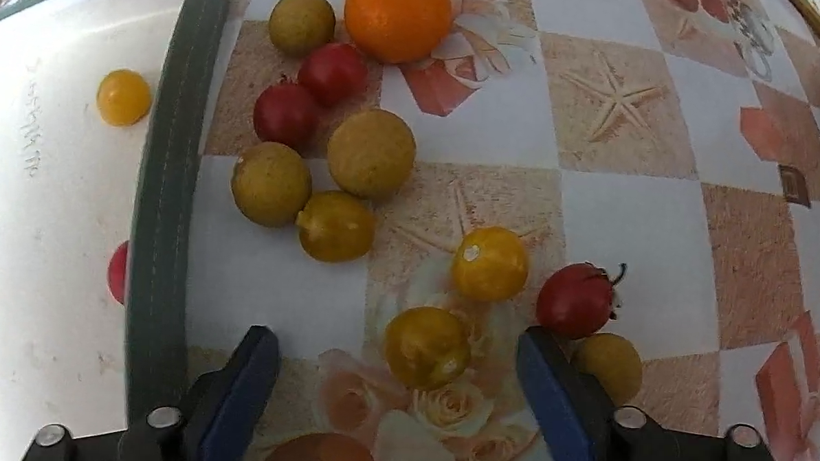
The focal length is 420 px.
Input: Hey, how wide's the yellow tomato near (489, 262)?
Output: About 0.8 inches, judging by the image.
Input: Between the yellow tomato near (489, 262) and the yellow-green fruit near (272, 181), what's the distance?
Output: Around 2.5 inches.
